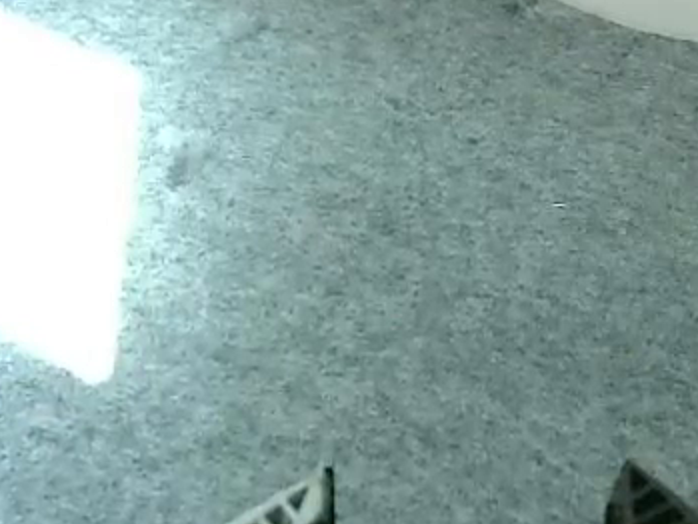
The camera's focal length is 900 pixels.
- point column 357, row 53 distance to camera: 46.5 centimetres
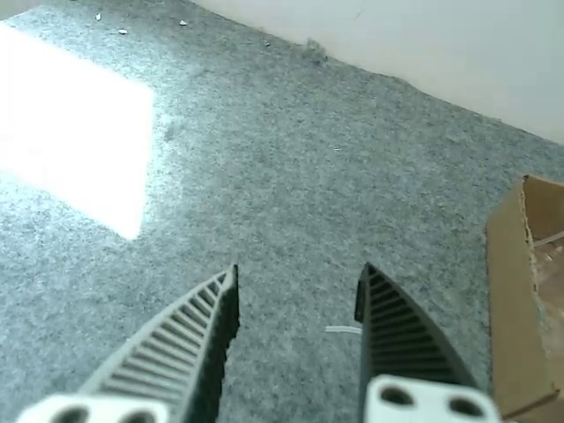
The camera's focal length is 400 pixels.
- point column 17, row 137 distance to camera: 36.1 centimetres
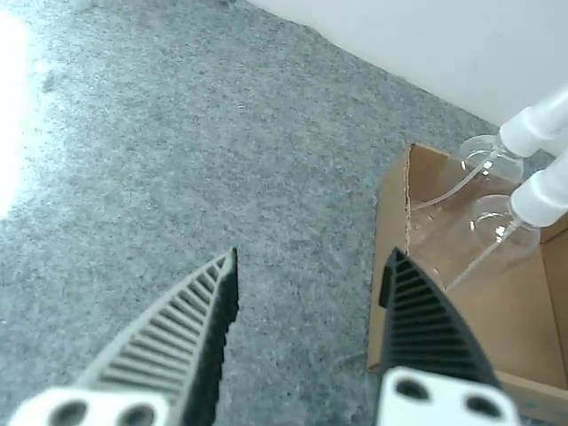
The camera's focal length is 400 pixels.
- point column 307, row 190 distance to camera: 37.6 centimetres
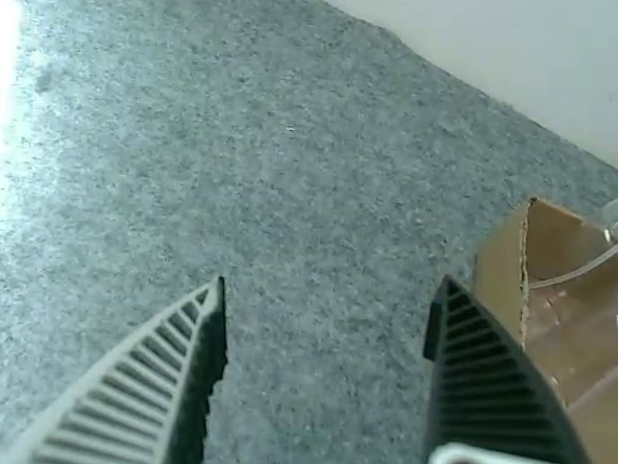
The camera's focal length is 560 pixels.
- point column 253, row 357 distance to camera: 24.3 centimetres
